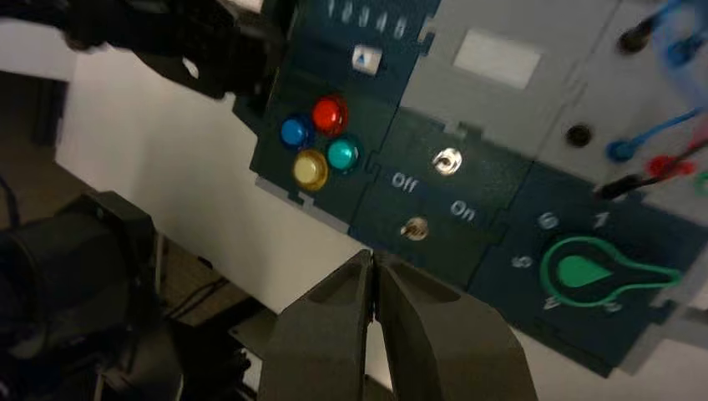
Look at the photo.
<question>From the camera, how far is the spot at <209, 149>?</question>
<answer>45.6 cm, roughly.</answer>
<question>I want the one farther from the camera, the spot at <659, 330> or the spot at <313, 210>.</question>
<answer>The more distant is the spot at <313, 210>.</answer>
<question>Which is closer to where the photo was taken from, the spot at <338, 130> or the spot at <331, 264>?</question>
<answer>Should be the spot at <338, 130>.</answer>
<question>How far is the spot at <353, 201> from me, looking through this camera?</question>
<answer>Roughly 28.5 cm.</answer>
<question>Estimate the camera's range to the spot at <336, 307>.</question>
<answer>Depth: 8.7 cm.</answer>
